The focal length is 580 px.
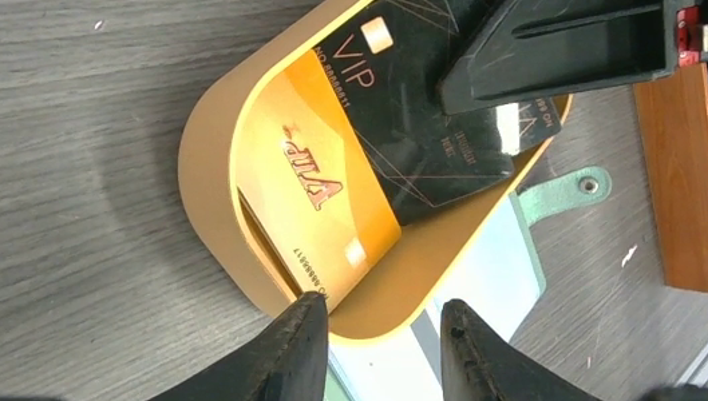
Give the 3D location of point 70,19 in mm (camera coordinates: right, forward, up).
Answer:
(-80, 172, 51)

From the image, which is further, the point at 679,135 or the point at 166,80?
the point at 679,135

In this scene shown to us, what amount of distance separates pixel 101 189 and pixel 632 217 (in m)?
0.38

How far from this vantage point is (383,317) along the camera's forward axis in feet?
0.68

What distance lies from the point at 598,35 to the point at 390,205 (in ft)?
0.33

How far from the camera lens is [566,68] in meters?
0.21

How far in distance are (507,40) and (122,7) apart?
0.412 feet

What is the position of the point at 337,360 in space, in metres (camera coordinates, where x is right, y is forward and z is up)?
(-0.006, 0.228, -0.064)

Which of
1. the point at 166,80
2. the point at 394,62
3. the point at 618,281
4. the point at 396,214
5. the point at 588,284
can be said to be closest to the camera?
the point at 166,80

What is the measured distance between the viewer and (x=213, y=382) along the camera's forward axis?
88 mm

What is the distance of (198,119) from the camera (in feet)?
0.59

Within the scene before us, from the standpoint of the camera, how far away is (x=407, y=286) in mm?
218

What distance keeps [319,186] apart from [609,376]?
0.32m

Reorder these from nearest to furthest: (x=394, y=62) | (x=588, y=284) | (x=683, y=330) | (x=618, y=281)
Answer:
(x=394, y=62), (x=588, y=284), (x=618, y=281), (x=683, y=330)

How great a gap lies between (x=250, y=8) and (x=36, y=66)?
0.240 ft

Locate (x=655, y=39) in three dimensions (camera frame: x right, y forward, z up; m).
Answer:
(0.103, 0.194, 0.055)

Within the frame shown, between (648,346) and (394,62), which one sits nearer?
(394,62)

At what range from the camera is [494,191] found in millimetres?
241

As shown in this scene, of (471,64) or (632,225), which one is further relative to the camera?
(632,225)

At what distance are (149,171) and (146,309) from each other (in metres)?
0.04

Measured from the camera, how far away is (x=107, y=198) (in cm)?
18.0

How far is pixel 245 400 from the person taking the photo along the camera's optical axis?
0.258 ft

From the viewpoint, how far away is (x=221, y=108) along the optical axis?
17.2 centimetres
